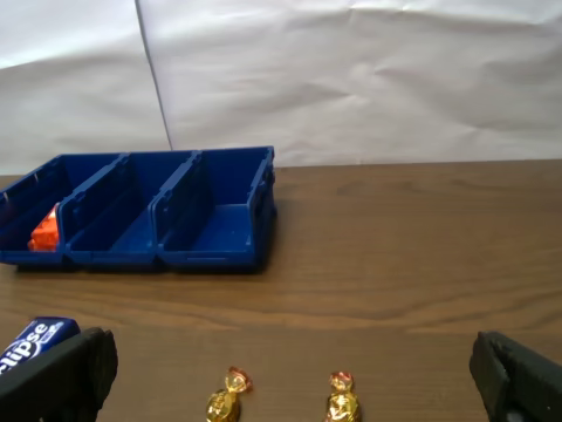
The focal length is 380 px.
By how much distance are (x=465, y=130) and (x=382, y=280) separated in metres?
0.32

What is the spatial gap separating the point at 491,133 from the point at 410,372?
1.378 ft

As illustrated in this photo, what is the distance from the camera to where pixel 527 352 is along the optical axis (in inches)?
3.13

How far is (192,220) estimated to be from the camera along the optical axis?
1.462ft

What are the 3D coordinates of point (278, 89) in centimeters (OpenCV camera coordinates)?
(-0.3, -17.6, 56.0)

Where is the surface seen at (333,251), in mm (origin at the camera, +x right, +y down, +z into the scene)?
(57, 44, 415)

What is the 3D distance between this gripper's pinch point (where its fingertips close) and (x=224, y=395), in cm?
19.6

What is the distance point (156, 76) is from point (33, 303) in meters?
0.35

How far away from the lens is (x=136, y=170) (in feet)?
1.68

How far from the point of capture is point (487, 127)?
1.795ft

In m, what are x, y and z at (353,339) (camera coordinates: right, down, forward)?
(0.059, 0.104, 0.308)

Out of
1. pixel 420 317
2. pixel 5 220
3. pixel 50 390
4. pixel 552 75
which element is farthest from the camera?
pixel 552 75

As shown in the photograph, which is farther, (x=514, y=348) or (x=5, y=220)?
(x=5, y=220)

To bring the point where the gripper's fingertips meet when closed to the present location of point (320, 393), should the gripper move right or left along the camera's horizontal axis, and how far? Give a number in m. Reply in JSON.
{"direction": "right", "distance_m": 0.023}

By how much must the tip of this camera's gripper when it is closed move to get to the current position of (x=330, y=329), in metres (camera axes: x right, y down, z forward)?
(0.037, 0.068, 0.220)

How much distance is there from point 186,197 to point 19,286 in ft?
0.65

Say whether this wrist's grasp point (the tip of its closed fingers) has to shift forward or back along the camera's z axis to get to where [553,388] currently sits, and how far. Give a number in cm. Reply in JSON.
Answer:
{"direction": "back", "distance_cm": 3.1}

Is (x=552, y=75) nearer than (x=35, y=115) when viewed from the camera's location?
Yes

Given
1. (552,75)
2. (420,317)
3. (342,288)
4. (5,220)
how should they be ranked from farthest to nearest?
1. (552,75)
2. (5,220)
3. (342,288)
4. (420,317)

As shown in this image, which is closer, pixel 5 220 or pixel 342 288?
pixel 342 288

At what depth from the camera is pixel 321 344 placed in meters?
0.31

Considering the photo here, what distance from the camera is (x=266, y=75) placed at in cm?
55.1

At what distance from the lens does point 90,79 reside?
59.6cm

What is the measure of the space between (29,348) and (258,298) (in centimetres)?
18.4

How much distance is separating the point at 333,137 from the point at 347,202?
126 millimetres

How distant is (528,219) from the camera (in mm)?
434

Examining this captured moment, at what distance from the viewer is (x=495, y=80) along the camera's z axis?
515 millimetres
